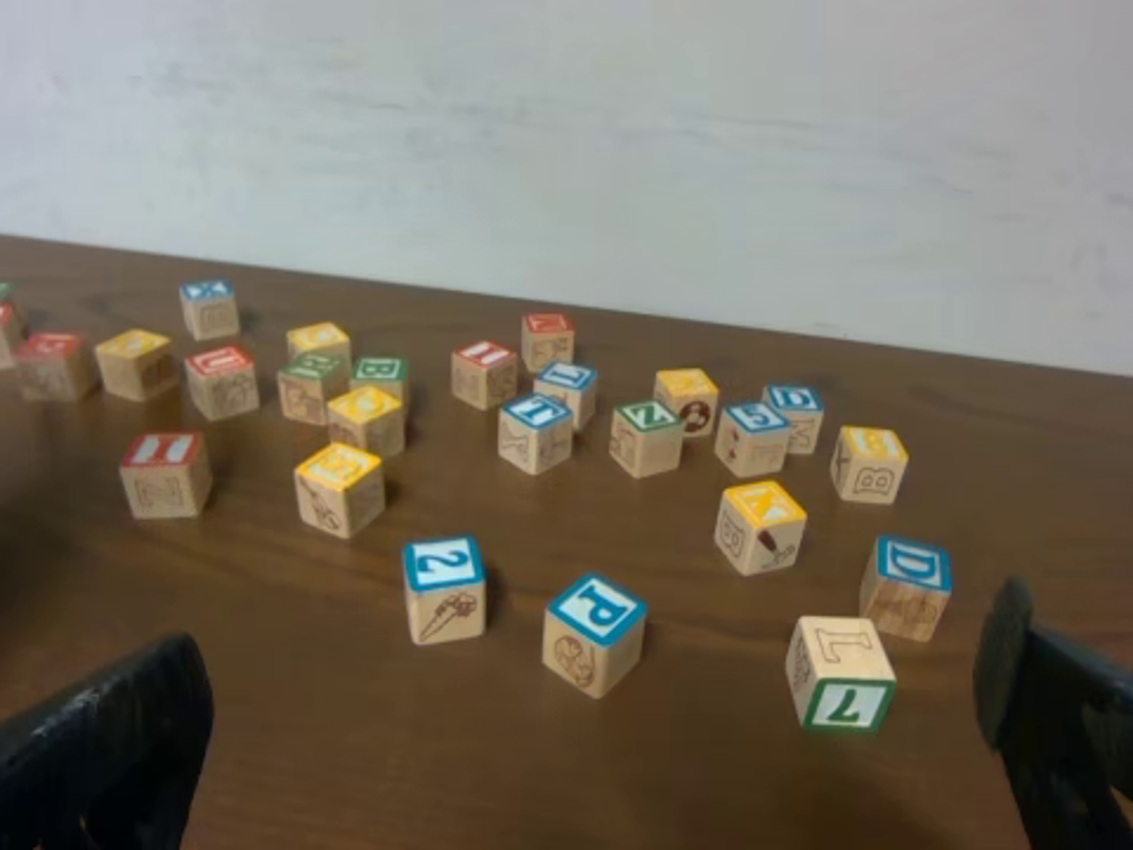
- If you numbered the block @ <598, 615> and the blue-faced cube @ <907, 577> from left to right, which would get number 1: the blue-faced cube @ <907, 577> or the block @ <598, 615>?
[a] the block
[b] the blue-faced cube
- [a] the block
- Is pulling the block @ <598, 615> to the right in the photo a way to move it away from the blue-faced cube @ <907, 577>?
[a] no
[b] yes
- [a] no
